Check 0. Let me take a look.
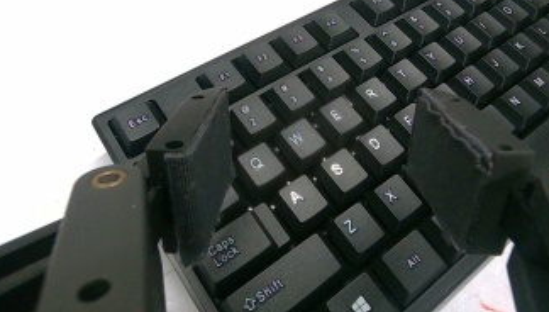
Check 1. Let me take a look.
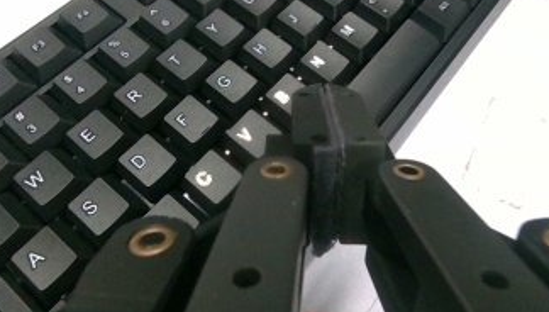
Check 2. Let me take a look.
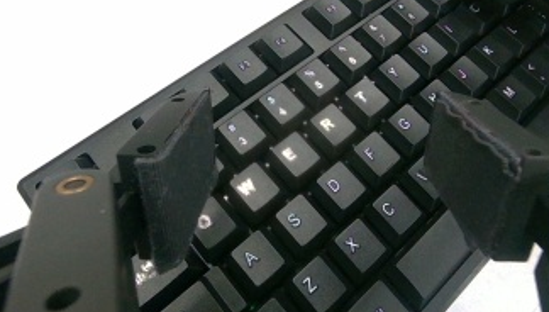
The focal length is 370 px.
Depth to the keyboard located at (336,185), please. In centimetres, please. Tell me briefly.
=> Looks like 12.9 centimeters.
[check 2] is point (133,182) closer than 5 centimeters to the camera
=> no
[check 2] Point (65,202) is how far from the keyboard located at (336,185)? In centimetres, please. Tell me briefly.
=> That's roughly 8.4 centimeters.
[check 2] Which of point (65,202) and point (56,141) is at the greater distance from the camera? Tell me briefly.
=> Looks like point (56,141).
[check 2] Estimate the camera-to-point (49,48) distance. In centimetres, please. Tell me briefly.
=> It's 17.0 centimeters away.
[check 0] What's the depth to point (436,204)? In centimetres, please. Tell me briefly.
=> Estimated at 9.4 centimeters.
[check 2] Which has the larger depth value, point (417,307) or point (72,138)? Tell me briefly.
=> Point (72,138) is further away.
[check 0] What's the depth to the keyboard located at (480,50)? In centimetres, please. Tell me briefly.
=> The depth is 16.4 centimeters.
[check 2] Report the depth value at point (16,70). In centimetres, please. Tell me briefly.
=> Approximately 16.5 centimeters.
